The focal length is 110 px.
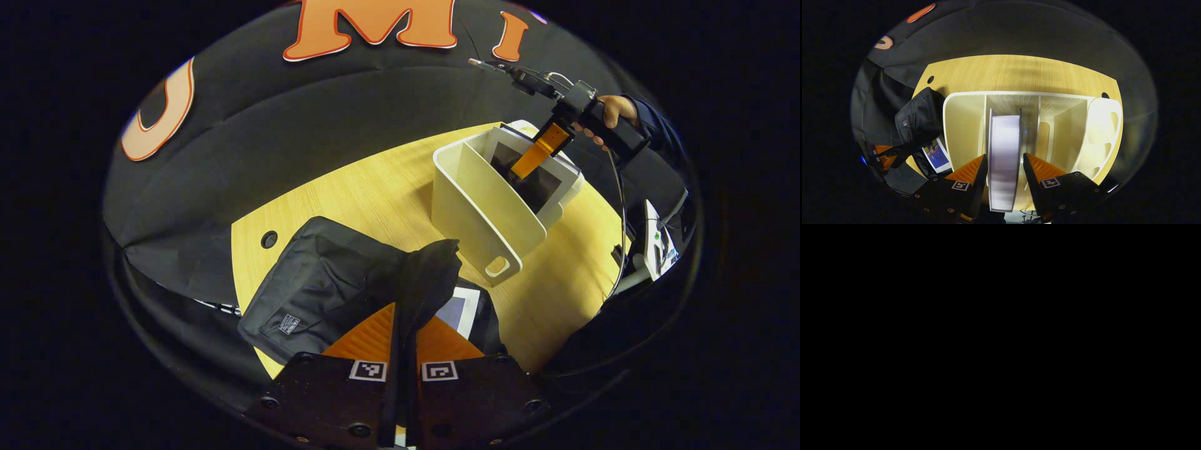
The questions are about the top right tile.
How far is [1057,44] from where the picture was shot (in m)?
0.22

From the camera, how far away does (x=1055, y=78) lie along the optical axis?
31.8cm

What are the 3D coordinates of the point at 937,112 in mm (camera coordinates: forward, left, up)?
(303, 218, -2)

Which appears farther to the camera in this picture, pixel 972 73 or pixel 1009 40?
pixel 972 73

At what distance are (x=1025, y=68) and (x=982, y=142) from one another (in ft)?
1.09

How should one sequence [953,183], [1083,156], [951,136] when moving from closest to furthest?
[953,183] < [1083,156] < [951,136]

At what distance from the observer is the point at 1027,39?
0.24 meters

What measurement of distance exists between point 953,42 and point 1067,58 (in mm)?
440

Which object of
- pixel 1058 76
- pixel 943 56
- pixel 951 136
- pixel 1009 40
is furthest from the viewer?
pixel 943 56

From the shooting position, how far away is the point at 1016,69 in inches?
13.88

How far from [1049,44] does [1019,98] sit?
271 millimetres

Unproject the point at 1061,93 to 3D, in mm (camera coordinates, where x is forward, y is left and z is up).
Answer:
(126, -84, 29)

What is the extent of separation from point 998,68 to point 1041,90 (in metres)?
0.19

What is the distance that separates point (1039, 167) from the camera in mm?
97

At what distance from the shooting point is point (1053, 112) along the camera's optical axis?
225 millimetres

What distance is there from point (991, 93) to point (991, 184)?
141mm

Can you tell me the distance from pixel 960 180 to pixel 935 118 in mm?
287

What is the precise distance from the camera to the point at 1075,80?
30.0 centimetres

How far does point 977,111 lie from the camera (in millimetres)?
270

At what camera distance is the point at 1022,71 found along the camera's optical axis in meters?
0.35

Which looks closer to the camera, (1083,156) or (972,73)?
(1083,156)

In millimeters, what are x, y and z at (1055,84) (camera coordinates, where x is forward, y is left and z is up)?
(314, -189, 113)
